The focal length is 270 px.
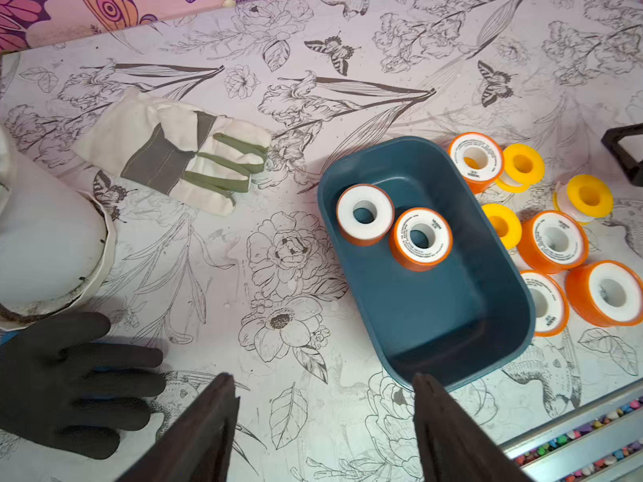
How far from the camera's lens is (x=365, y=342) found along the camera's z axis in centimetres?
31.5

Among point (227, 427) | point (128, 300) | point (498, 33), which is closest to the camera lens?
point (227, 427)

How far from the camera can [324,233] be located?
0.356 meters

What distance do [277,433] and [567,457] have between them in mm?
304

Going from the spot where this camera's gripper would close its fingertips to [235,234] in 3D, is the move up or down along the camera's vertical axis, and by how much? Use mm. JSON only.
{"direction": "up", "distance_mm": 58}

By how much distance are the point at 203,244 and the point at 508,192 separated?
0.419 metres

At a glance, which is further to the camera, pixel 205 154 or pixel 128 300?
pixel 205 154

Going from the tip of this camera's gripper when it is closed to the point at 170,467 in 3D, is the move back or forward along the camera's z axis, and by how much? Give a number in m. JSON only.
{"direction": "back", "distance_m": 0.036}

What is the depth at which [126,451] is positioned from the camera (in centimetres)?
28.8

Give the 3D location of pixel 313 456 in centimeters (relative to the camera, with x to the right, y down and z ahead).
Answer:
(-0.8, 20.9, 28.4)

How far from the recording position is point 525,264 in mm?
340

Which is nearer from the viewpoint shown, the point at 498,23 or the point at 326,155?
the point at 326,155

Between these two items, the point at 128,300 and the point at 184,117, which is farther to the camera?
the point at 184,117

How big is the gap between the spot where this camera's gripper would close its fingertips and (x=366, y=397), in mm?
236

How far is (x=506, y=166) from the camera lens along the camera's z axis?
0.352 metres

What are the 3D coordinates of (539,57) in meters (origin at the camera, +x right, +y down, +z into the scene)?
(0.366, -0.289, 0.441)

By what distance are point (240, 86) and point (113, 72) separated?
207mm

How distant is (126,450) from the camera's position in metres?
0.288

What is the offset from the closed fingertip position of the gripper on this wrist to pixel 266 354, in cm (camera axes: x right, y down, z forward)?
(-6.5, 7.2, 21.8)

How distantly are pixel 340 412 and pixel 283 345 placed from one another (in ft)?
0.297

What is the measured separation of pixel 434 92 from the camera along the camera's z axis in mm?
422

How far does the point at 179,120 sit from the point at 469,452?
46.2 centimetres

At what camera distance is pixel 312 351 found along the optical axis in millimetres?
314

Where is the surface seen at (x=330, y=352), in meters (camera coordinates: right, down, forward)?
(0.010, 0.120, 0.313)

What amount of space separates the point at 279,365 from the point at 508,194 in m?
0.370

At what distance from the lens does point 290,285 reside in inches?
13.27

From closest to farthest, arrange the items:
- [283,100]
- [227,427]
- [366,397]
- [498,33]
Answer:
1. [227,427]
2. [366,397]
3. [283,100]
4. [498,33]
